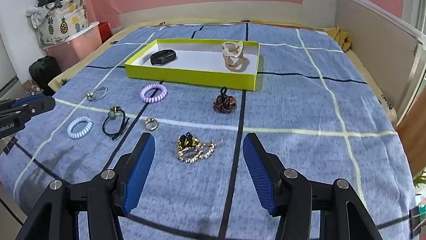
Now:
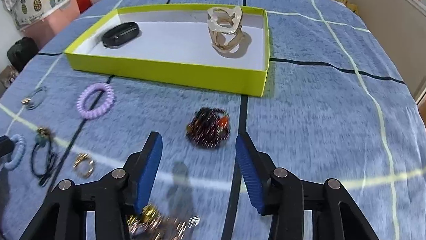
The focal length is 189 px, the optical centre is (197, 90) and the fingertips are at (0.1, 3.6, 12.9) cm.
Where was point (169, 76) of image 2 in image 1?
[201, 80]
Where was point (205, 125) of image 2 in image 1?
[223, 100]
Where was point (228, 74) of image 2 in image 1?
[234, 78]
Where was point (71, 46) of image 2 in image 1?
[128, 61]
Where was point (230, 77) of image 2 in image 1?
[236, 80]
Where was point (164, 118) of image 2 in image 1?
[199, 101]
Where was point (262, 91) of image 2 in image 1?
[254, 87]
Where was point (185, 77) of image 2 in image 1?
[210, 80]
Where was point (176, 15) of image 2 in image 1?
[200, 46]
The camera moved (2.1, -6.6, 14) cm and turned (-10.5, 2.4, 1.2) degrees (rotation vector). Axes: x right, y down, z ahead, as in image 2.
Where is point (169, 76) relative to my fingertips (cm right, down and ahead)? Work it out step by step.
Same point in image 1: (201, 80)
Lens distortion: small
Without the rotation = (201, 80) rotated by (10.5, -2.4, -1.2) degrees = (192, 45)
Disparity in y = 45 − 76 = -31 px
Pixels from centre = 45 − 90 = -45 px
Depth = (focal length × move down − pixels from centre × move ahead) ÷ disparity = (189 × (-6.6) − (-45) × 14) ÷ (-31) = (-1247.4 − (-630)) ÷ (-31) = -617.4 ÷ (-31) = 19.9 cm
Right of the camera = (x − centre x) × depth ÷ focal length = (169 − 197) × 19.9 ÷ 189 = -2.9 cm
Down from the camera = (y − centre y) × depth ÷ focal length = (76 − 90) × 19.9 ÷ 189 = -1.5 cm
Offset = (right, down, depth) − fingertips = (-2.9, -1.5, 19.9) − (0.1, 3.6, 12.9) = (-3.0, -5.1, 7.0) cm
Between the fingers? no
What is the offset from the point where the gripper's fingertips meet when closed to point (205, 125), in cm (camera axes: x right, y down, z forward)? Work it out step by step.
Same point in image 1: (223, 100)
Lens distortion: small
Without the rotation = (223, 100) rotated by (10.5, -2.4, -1.2) degrees = (215, 65)
Disparity in y = 65 − 125 = -60 px
Pixels from centre = 65 − 90 = -25 px
Depth = (focal length × move down − pixels from centre × move ahead) ÷ disparity = (189 × (-6.6) − (-25) × 14) ÷ (-60) = (-1247.4 − (-350)) ÷ (-60) = -897.4 ÷ (-60) = 15.0 cm
Right of the camera = (x − centre x) × depth ÷ focal length = (205 − 197) × 15.0 ÷ 189 = 0.6 cm
Down from the camera = (y − centre y) × depth ÷ focal length = (125 − 90) × 15.0 ÷ 189 = 2.8 cm
Offset = (right, down, depth) − fingertips = (0.6, 2.8, 15.0) − (0.1, 3.6, 12.9) = (0.5, -0.8, 2.1) cm
Between the fingers? no
